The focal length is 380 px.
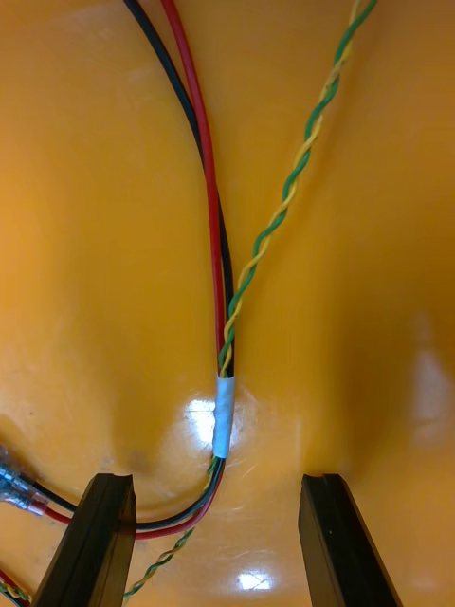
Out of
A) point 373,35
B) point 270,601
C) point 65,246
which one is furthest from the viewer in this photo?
point 270,601

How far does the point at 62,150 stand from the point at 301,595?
0.488 ft

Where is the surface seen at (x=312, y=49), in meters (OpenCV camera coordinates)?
(0.016, -0.044, 0.065)

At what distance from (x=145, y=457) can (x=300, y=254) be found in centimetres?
7.2

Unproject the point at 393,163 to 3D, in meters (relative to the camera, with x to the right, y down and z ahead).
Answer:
(0.033, -0.026, 0.070)

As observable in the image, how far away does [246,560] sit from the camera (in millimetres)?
119

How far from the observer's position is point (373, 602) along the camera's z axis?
0.216ft

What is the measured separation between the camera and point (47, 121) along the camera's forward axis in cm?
7.4

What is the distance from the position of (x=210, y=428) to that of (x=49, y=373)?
1.78 inches

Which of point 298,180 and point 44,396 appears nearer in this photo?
point 298,180

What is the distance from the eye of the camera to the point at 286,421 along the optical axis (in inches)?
3.78

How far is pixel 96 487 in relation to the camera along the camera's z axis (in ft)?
0.31

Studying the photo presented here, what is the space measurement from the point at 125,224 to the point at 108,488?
0.07 m

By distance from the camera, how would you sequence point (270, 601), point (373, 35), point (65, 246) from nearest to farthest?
point (373, 35)
point (65, 246)
point (270, 601)

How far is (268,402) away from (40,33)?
0.09 metres

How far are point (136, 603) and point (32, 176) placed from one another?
0.15m

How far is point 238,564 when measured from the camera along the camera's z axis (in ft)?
0.39

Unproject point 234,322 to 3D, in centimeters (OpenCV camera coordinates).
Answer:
(0.3, 0.4, 8.4)

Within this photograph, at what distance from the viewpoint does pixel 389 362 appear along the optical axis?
0.09 meters

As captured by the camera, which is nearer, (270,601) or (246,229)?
(246,229)

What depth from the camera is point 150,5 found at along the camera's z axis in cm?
6.5

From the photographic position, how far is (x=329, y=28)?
0.06 metres
